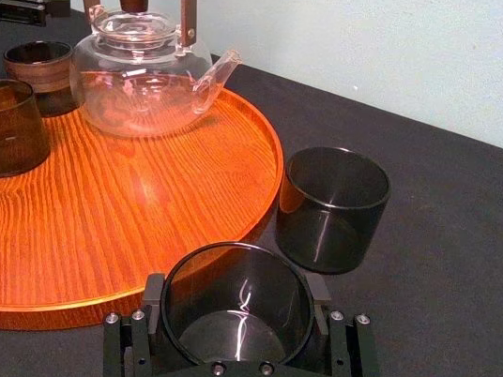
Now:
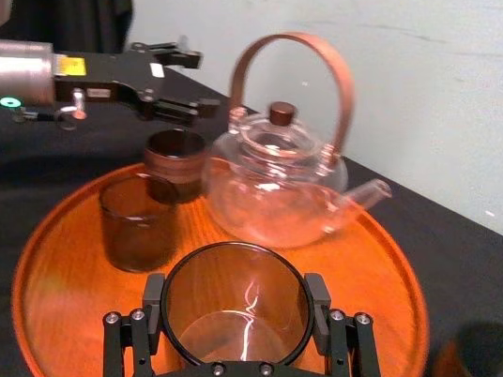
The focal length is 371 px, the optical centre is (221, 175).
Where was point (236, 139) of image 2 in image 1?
[98, 37]
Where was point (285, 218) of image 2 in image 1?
[153, 103]
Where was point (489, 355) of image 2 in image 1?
[328, 179]
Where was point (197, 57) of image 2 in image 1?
out of view
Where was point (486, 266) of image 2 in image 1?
[347, 128]
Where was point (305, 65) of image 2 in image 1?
out of view
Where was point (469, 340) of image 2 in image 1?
[308, 167]
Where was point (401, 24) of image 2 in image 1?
out of view
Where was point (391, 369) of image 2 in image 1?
[253, 211]
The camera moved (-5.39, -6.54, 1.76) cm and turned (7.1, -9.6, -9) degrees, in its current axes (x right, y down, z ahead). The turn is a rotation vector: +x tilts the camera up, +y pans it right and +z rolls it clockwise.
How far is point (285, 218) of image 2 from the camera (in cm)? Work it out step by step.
Match in image 1: (153, 103)
Lens distortion: small
Corrected for the turn = (153, 103) rotated by (-7.1, 9.6, 9) degrees = (224, 146)
Shift in y = 146 - 218 = -72 px
Pixels from centre = 146 - 175 = -29 px
Depth = (focal length · move down - pixels from centre · move ahead) / shift = (371 · (-6.54) - (-29) · 1.76) / (-72) = (-2426.34 - (-51.04)) / (-72) = -2375.3 / (-72) = 33.0 cm
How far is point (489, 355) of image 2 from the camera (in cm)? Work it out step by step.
Match in image 1: (328, 179)
Lens distortion: small
Corrected for the turn = (328, 179) rotated by (-7.1, 9.6, 9) degrees = (395, 250)
Shift in y = 250 - 355 = -105 px
Pixels from centre = 250 - 175 = 75 px
Depth = (focal length · move down - pixels from centre · move ahead) / shift = (371 · (-6.54) - 75 · 1.76) / (-105) = (-2426.34 - 132) / (-105) = -2558.34 / (-105) = 24.4 cm
